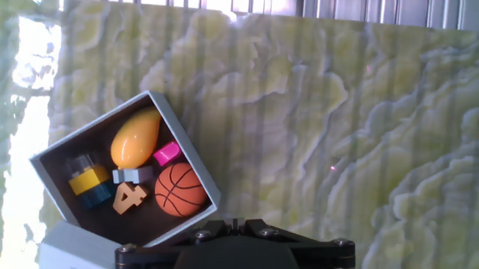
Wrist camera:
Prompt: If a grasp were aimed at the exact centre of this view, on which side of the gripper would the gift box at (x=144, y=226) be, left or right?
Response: left

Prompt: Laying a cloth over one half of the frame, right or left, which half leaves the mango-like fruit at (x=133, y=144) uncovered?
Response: right

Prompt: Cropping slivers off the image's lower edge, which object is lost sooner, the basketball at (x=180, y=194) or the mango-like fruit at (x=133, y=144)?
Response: the basketball

